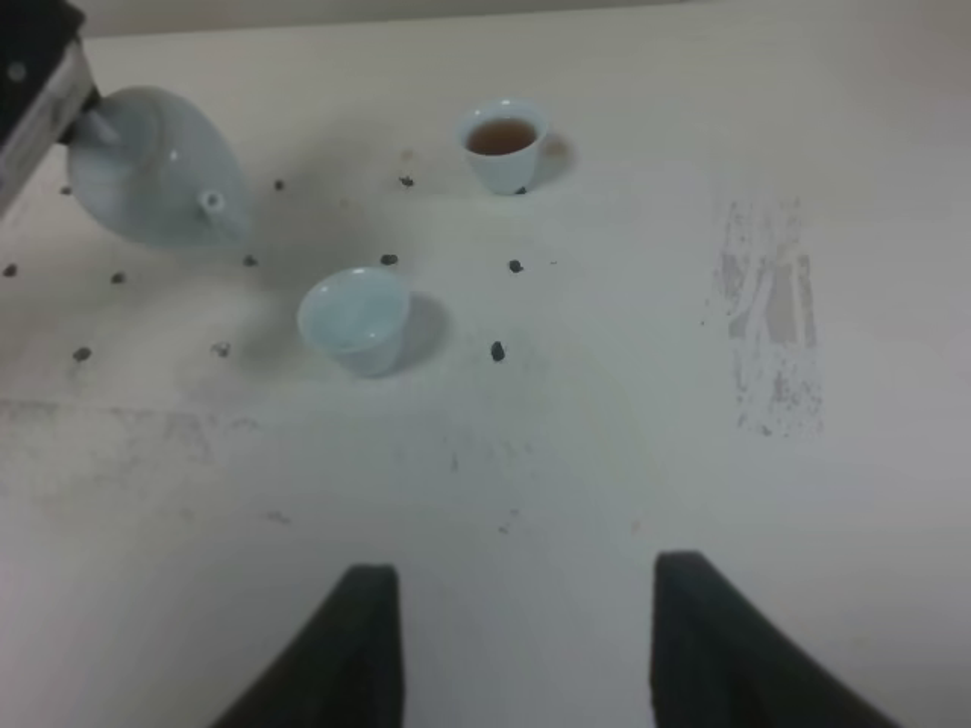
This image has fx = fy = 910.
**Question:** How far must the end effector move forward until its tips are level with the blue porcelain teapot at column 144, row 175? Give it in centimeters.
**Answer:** Approx. 31.6 centimeters.

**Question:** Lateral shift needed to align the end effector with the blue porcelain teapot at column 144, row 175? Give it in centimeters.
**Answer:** 15.5 centimeters left or so.

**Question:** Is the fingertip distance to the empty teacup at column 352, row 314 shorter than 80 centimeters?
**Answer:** yes

